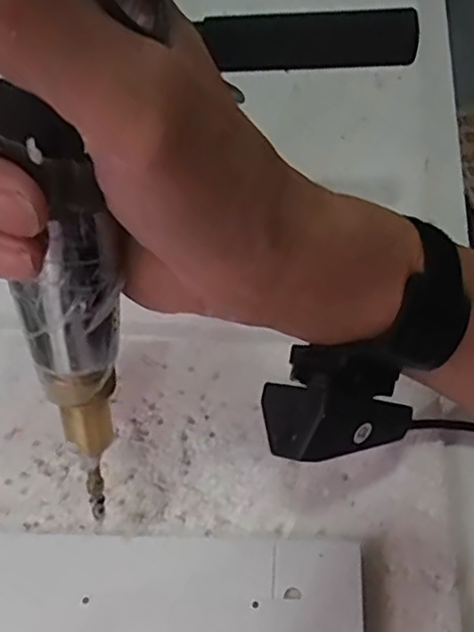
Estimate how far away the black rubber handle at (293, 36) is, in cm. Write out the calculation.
Endpoints: (205, 46), (419, 36)
True size ≈ 10.7 cm
Size in pixels = √((419 − 205)² + (46 − 36)²) = 214 px
Focal length ≈ 650 px
Distance from the camera = focal length × true size ÷ size in pixels = 650 × 10.7 ÷ 214 = 32.5 cm
